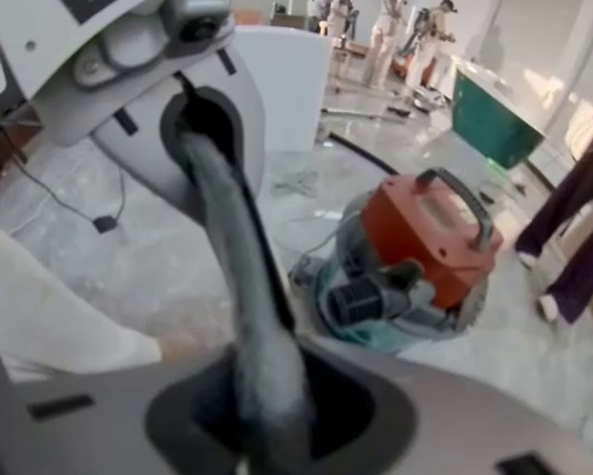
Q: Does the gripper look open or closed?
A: It's not clear from this view, because the grey and white parts in the foreground don't plainly show whether the jaws are open or closed.
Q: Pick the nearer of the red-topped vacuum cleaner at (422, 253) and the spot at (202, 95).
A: The spot at (202, 95) is the nearer one.
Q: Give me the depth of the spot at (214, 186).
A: It's roughly 0.11 m from the lens.
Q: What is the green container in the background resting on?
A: The green container is resting on the pale floor.
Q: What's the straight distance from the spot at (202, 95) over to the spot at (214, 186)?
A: That's roughly 0.05 m.
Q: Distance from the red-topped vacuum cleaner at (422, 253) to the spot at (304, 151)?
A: approx 1.04 m
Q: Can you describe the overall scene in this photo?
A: The view looks past grey and white gripper parts toward a bright room with a pale, shiny floor. A machine with a red top and a black handle stands on the floor, with a green container farther back. Several people are partly visible in the background and at the right edge, and various items are scattered on the floor.
